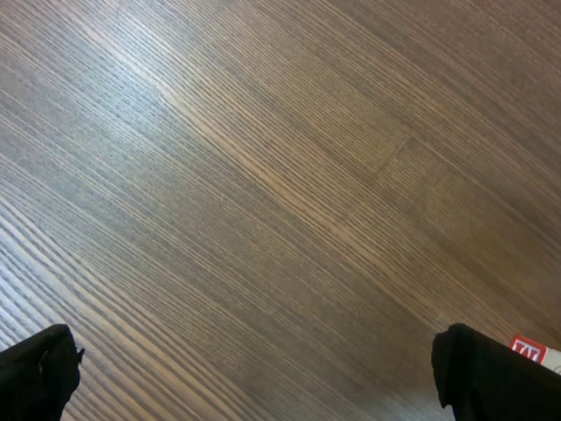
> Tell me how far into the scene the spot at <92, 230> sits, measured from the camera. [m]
0.259 m.
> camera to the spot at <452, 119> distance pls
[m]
0.293 m.
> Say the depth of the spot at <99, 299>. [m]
0.258 m.
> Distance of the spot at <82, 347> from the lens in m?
0.256 m.
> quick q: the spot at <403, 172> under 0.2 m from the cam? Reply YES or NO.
NO.
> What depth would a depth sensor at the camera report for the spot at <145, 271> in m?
0.262 m.
